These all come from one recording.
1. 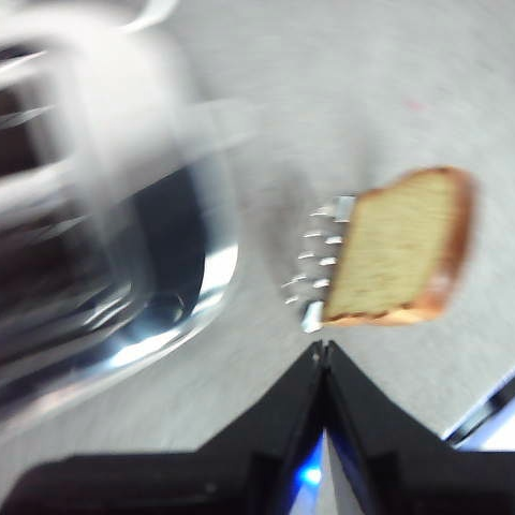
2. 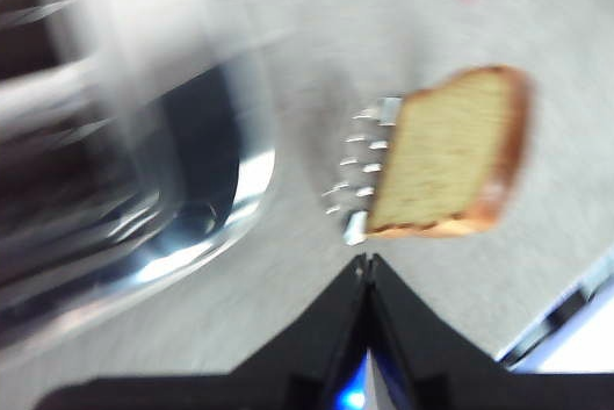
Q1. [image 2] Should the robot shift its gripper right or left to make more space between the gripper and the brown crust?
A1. left

